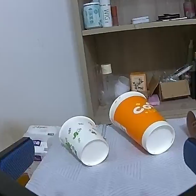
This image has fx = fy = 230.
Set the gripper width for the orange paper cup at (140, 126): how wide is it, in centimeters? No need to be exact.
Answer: That'd be about 7 cm.
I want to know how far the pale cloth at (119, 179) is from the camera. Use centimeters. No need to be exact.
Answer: It's 34 cm away.
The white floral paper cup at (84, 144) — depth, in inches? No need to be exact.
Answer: Roughly 15 in.
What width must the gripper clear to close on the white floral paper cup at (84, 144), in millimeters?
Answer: My estimate is 62 mm.
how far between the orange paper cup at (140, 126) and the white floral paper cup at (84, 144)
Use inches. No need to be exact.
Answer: Roughly 4 in in a straight line.
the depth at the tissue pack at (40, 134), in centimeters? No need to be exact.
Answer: That's 103 cm.
